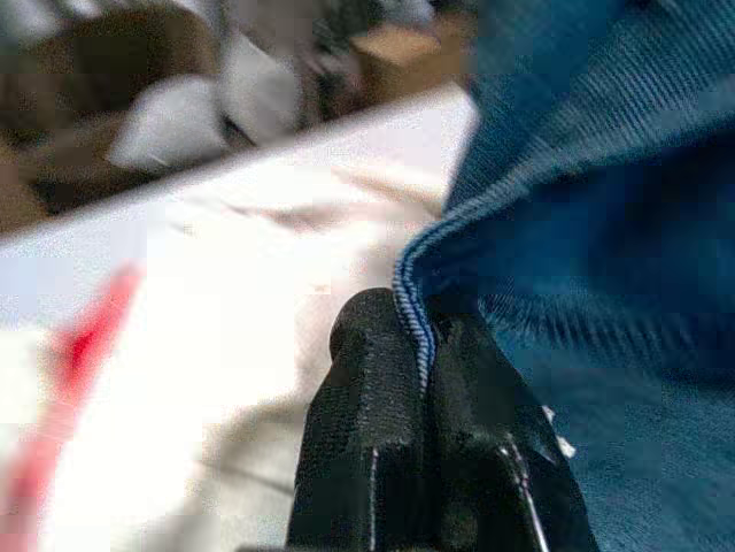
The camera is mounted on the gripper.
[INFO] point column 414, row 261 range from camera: 78 millimeters
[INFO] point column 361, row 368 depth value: 66 millimeters
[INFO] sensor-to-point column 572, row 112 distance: 84 millimeters
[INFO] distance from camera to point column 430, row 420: 65 millimeters
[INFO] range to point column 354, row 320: 77 millimeters
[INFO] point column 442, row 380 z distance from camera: 66 millimeters
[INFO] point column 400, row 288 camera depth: 78 millimeters
